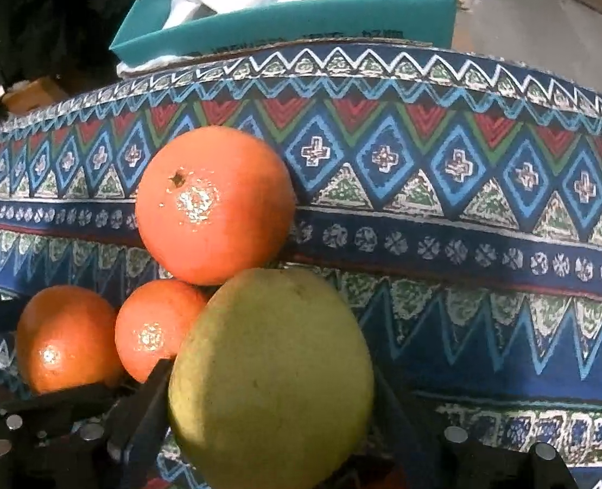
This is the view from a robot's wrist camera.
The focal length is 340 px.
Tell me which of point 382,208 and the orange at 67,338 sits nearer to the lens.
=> the orange at 67,338
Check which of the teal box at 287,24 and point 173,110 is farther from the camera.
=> the teal box at 287,24
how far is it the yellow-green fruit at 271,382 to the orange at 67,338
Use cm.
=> 9.7 centimetres
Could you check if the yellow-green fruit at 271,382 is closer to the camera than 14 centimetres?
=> yes
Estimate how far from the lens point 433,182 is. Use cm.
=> 14.7 centimetres
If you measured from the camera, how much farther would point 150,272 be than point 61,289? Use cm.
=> 3.8 centimetres
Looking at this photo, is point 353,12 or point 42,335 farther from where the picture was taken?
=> point 353,12
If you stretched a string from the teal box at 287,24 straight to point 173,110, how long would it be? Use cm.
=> 15.9 centimetres
